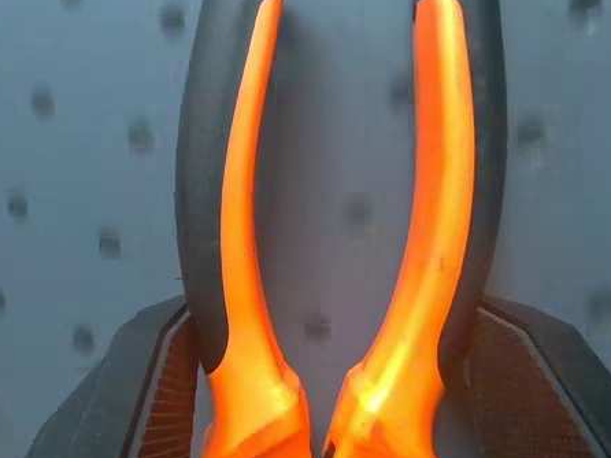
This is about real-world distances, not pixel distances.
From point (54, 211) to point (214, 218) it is 53 mm.
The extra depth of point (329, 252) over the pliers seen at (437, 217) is 23 mm.
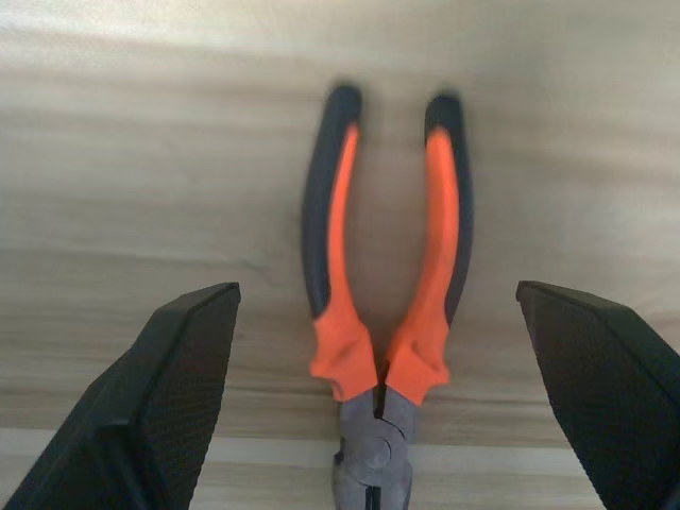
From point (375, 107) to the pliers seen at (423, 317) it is 68 mm.
